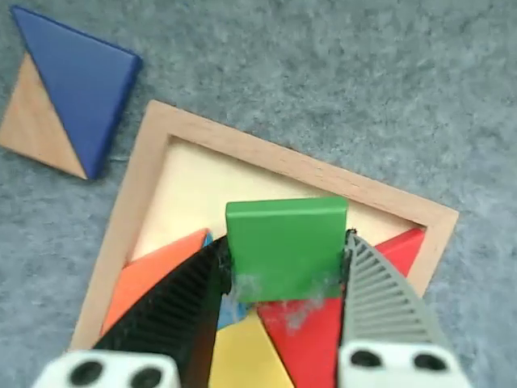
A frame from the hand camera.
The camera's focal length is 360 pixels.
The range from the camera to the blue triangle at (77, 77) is 12.7 cm.
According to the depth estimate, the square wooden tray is 13.2 cm from the camera.
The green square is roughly 3.6 cm across.
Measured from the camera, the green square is 11.2 cm away.
